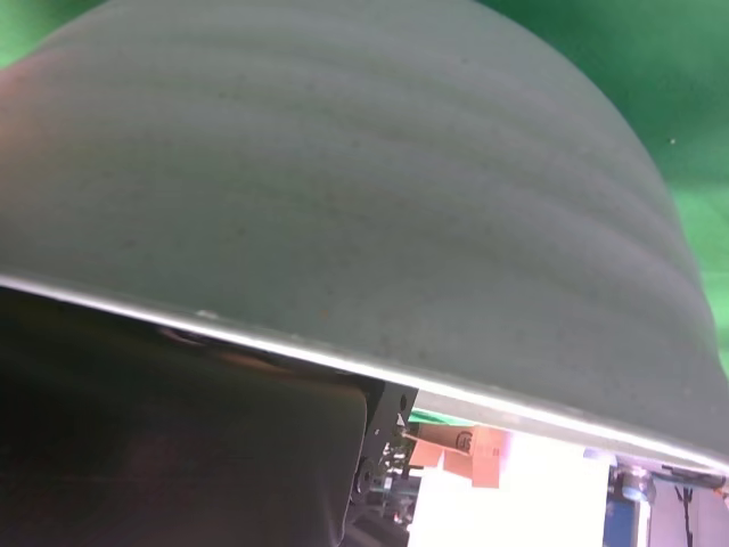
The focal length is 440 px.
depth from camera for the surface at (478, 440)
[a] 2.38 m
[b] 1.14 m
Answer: [a]
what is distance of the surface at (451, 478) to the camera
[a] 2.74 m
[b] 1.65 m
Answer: [a]
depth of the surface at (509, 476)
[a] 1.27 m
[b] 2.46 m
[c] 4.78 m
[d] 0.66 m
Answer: [b]
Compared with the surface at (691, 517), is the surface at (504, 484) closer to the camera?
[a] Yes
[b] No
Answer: [a]
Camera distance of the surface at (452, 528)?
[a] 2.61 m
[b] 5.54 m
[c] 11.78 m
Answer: [a]
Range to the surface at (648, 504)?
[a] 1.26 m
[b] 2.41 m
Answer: [b]
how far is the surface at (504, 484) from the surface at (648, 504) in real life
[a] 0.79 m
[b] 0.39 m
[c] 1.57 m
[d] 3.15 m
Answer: [a]
